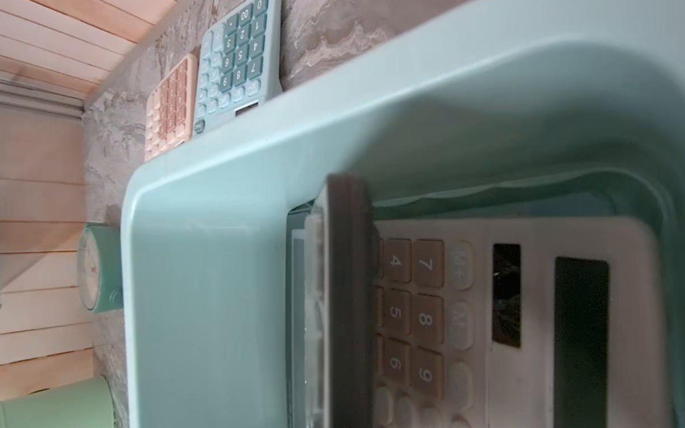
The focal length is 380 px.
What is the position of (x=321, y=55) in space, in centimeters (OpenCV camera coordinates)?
(-1.7, -11.4, 30.6)

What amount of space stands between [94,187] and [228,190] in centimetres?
65.8

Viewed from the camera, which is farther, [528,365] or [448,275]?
[448,275]

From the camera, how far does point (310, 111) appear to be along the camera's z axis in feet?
0.321

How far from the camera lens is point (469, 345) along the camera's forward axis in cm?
14.2

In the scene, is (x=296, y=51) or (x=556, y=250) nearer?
(x=556, y=250)

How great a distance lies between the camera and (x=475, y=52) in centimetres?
6.9

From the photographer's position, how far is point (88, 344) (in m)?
0.750

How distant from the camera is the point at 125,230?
0.580 feet

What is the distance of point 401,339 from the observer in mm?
165

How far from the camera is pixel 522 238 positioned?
129 mm

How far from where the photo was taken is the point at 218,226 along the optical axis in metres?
0.200

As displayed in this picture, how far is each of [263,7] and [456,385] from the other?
309mm

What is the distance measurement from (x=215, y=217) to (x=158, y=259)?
3.3cm

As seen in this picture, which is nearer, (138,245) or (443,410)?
(443,410)

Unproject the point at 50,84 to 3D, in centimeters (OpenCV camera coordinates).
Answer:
(-52.8, -21.6, 70.8)

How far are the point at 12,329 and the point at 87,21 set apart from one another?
51.2cm

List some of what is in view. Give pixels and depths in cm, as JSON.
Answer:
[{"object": "pink calculator", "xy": [501, 348], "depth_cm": 13.3}]
